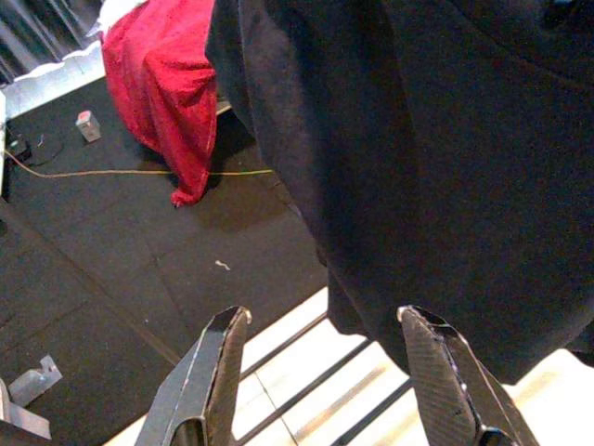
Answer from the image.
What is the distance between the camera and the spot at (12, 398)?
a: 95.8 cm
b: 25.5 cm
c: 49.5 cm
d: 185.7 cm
a
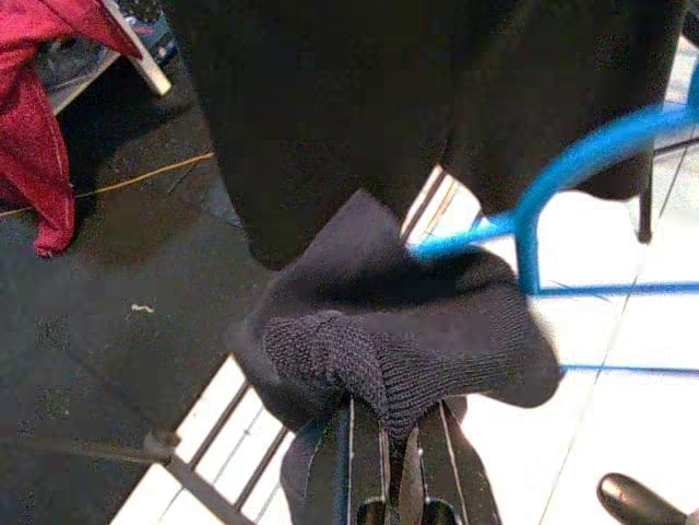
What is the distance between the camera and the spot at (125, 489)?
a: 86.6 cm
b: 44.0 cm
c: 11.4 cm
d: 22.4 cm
a
